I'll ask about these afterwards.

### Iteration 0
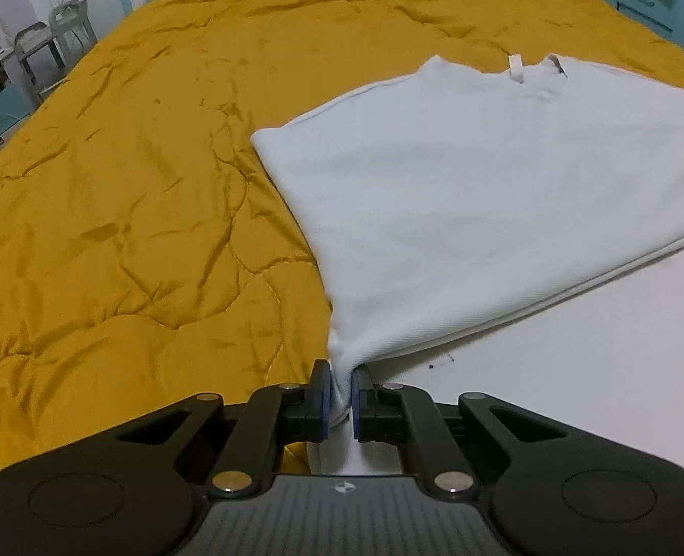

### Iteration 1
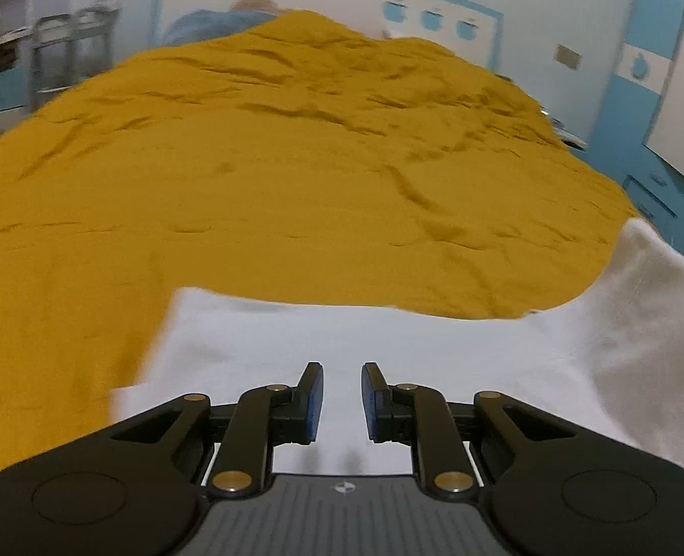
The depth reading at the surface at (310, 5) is 50.1 in.
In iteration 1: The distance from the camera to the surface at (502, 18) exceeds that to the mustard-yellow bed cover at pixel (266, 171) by 33.1 in.
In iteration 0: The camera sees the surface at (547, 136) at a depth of 9.6 in.
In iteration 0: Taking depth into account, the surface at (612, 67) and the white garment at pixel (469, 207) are 14.4 in apart.
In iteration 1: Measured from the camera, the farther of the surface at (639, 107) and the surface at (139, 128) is the surface at (639, 107).
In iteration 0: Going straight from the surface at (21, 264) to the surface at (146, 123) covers 8.2 in.
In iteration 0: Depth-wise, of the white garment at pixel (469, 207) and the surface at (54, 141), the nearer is the white garment at pixel (469, 207).
